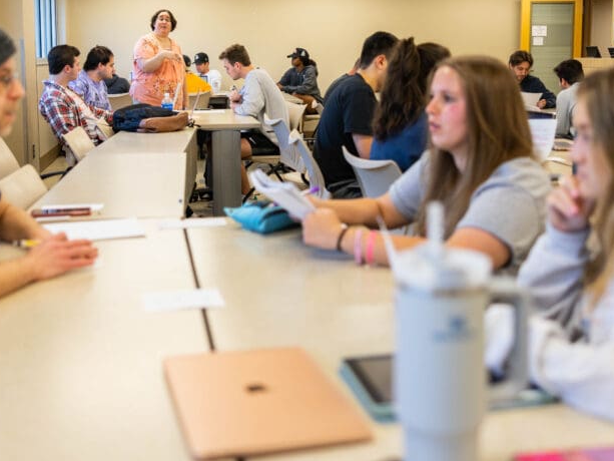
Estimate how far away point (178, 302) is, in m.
1.547
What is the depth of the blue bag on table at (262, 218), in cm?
214.8
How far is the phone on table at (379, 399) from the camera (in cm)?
109.1
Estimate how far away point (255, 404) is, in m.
1.050
